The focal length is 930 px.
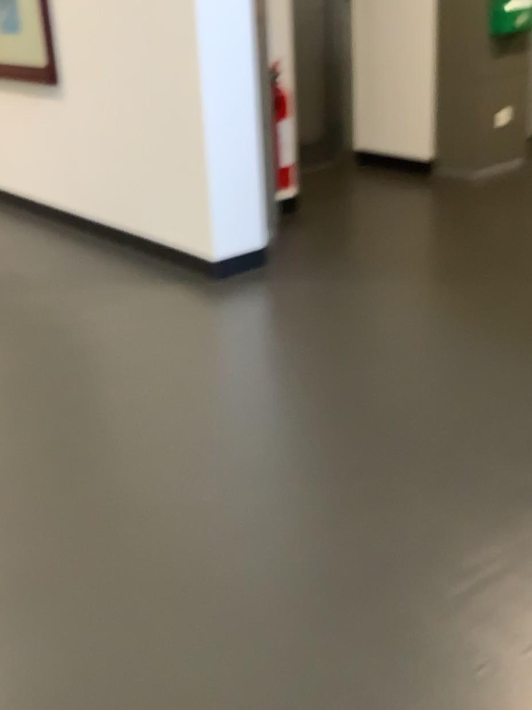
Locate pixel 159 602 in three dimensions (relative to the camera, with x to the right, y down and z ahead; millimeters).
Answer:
(-245, 568, 2168)

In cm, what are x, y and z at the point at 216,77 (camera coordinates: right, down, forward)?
(-21, -120, 392)

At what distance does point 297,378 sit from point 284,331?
438 mm

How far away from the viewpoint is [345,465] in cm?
271

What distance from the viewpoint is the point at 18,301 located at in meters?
4.08

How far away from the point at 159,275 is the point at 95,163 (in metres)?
0.82

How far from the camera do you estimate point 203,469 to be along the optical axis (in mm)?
2712

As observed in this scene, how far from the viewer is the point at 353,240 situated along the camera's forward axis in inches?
187

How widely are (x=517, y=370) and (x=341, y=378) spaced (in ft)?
2.00

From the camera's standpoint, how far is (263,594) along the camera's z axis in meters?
2.19

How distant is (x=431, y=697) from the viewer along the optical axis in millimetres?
1880

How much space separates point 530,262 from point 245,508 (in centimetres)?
238

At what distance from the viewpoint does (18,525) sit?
8.10 ft

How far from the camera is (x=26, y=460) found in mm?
2791

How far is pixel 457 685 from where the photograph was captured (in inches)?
75.1

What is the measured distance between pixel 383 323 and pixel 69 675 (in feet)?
6.94

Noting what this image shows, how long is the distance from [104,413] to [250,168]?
1.72 m

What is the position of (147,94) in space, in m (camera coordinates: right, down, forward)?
(-0.54, -1.18, 4.14)
